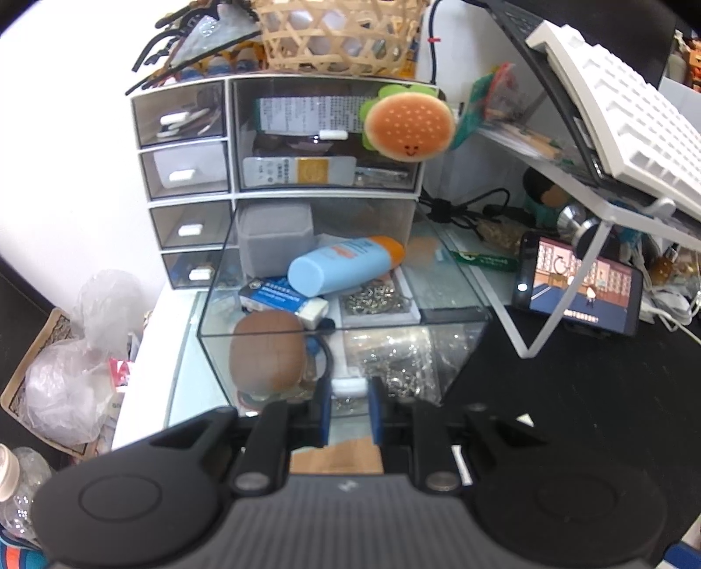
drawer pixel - 246,280
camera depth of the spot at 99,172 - 307 mm
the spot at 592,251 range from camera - 165 mm
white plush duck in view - No
